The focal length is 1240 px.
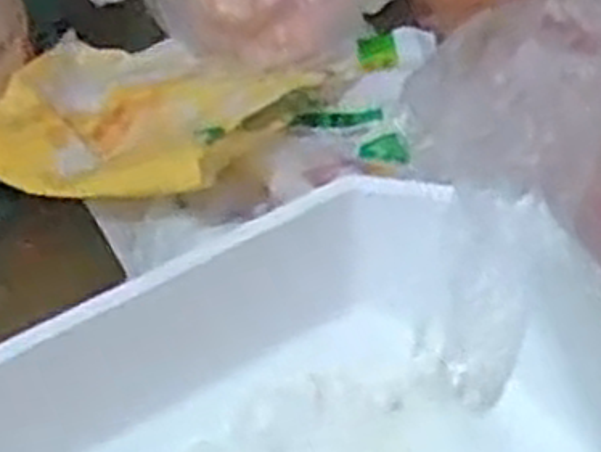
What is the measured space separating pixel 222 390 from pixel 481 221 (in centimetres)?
14.6

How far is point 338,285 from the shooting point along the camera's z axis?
22.13 inches

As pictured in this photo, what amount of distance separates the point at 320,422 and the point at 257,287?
70 mm

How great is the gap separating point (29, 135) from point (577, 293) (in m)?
0.273

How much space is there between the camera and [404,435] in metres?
0.557

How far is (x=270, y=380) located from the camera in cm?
56.8

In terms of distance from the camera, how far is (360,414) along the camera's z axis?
1.843 ft

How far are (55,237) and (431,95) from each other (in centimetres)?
22.2

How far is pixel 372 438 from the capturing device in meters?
0.555

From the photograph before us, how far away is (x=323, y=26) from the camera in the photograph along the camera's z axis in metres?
0.684

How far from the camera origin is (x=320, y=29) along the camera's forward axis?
682 millimetres

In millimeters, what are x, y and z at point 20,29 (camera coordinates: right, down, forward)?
(-145, -101, 645)

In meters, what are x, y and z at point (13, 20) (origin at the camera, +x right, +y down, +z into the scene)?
(-0.147, -0.105, 0.639)

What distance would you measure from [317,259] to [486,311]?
8.5 centimetres

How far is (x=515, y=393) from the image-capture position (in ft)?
1.834

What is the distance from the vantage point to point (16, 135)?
0.598 metres

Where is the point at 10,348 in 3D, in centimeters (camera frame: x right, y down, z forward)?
(-11.1, 4.7, 47.8)
